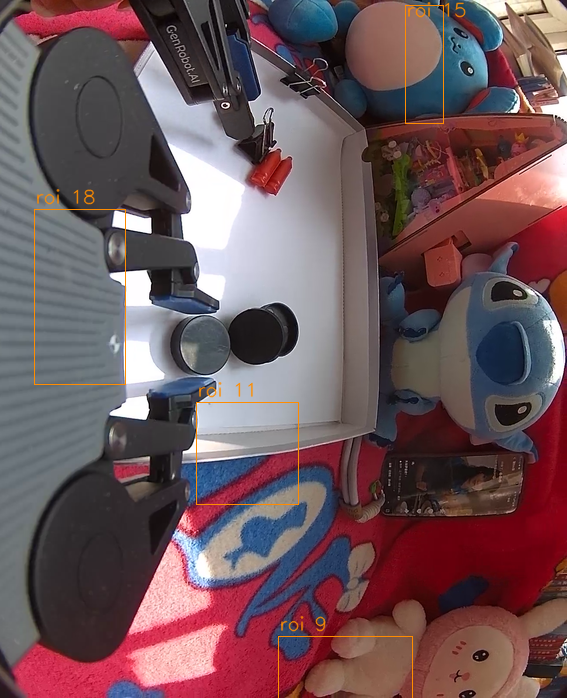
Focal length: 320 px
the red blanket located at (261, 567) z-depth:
19.4 centimetres.
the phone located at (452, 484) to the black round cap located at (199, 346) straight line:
29.5 centimetres.
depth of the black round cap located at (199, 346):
17.0 centimetres.
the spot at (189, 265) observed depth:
9.0 centimetres.
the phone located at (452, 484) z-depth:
29.3 centimetres.
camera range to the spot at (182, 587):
15.3 centimetres.
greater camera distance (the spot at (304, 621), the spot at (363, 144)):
The spot at (363, 144).
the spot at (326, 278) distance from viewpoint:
26.2 centimetres.
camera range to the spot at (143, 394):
15.7 centimetres.
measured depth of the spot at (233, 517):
18.6 centimetres.
